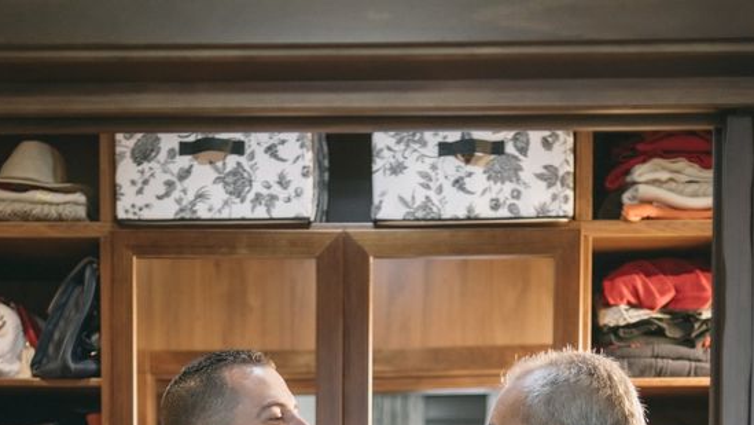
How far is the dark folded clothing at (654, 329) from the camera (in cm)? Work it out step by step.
Edges: (598, 328), (711, 330)
True size ≈ 31.2 cm
Apparent size = sqrt((711 - 598)^2 + (330 - 328)^2) = 113 px
Focal length ≈ 1050 px
Distance from the camera = focal length * true size / apparent size = 1050 * 31.2 / 113 = 289.9 cm
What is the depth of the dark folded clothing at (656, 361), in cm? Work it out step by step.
Edges: (602, 351), (709, 351)
True size ≈ 29.6 cm
Apparent size = 709 - 602 = 107 px
Distance from the camera = focal length * true size / apparent size = 1050 * 29.6 / 107 = 290.5 cm
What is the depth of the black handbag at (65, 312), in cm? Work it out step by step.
Edges: (84, 257), (86, 378)
True size ≈ 33.0 cm
Apparent size = sqrt((86 - 84)^2 + (378 - 257)^2) = 121 px
Distance from the camera = focal length * true size / apparent size = 1050 * 33.0 / 121 = 286.4 cm
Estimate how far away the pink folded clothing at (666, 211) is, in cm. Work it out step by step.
Edges: (621, 213), (712, 209)
True size ≈ 24.6 cm
Apparent size = sqrt((712 - 621)^2 + (213 - 209)^2) = 91 px
Distance from the camera = focal length * true size / apparent size = 1050 * 24.6 / 91 = 283.8 cm
